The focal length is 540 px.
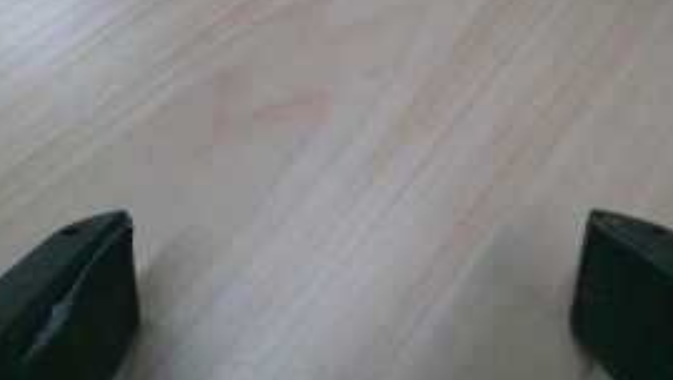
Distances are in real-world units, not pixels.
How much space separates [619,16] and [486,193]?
70mm

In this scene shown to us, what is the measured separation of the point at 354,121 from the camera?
0.126 m

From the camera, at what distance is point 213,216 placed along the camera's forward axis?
111 mm

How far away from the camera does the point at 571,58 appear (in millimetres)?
140

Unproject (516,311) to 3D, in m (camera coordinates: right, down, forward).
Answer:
(0.034, 0.023, 0.106)

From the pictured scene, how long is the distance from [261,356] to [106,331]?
31 mm

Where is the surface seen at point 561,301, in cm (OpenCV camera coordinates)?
(4.3, 2.2, 10.7)

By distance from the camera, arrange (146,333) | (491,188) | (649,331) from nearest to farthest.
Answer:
(649,331), (146,333), (491,188)

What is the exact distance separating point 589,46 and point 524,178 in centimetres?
4.7

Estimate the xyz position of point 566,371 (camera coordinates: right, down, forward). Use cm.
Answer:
(4.2, 3.3, 10.0)

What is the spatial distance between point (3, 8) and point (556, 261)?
14.8cm

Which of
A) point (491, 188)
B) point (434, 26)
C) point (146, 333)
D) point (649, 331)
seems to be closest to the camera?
point (649, 331)

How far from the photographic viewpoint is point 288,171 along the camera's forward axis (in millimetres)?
118

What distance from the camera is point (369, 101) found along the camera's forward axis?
12.9cm

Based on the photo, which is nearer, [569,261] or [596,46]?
[569,261]

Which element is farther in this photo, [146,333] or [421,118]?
[421,118]

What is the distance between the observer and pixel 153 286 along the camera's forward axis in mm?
103

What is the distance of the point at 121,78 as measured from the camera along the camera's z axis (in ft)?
0.418

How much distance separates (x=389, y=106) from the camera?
12.9 centimetres

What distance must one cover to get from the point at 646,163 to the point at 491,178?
3.6 cm

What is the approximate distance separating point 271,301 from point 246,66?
6.0 centimetres

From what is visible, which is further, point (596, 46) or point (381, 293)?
point (596, 46)

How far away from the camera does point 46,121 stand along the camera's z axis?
4.73 inches
